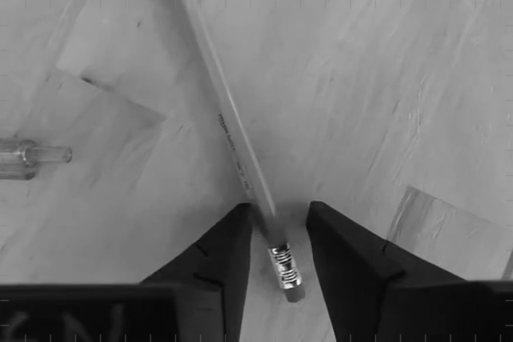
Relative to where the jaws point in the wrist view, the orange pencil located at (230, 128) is 31 mm up.
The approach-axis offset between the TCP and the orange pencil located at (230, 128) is 6 mm.
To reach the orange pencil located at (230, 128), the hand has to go left.
